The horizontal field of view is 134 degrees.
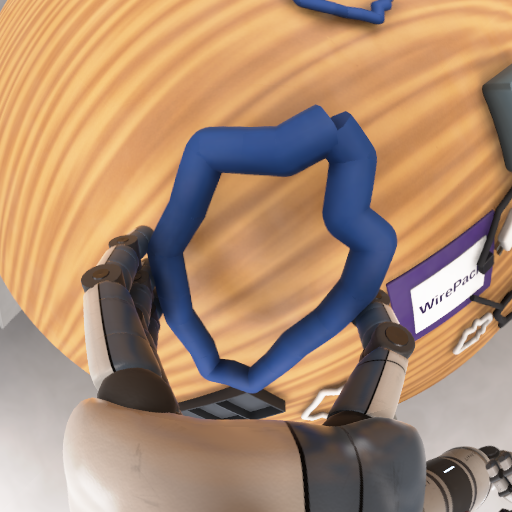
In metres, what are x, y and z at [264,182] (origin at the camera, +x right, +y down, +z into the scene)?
(0.006, -0.054, 0.155)

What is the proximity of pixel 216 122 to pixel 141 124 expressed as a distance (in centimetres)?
6.2

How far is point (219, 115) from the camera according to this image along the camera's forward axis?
5.24 inches

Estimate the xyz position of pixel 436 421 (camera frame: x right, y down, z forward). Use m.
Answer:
(1.362, 1.248, 0.892)

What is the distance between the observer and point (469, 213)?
0.15m

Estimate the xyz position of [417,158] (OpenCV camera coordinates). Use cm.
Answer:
(13.7, -8.3, 13.7)

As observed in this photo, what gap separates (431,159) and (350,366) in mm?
265

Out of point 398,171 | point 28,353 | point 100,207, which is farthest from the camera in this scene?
point 28,353

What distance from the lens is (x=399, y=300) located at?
0.20 m

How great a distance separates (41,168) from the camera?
0.468ft

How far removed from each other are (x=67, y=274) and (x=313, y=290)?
290mm

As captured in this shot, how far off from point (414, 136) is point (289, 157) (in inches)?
5.70

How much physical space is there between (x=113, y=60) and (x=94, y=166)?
10.0 centimetres

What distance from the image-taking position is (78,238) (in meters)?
0.18

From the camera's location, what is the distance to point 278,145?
7.4 centimetres

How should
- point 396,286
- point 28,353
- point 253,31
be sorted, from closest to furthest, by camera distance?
1. point 253,31
2. point 396,286
3. point 28,353

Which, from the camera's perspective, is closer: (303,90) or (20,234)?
(303,90)

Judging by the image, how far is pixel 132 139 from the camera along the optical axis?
5.48 inches

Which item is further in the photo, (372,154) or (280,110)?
(280,110)

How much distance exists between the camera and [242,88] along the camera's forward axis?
0.12 metres

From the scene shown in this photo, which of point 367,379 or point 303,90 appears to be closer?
point 367,379

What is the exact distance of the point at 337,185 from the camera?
3.20 inches

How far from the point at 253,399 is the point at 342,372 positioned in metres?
0.14
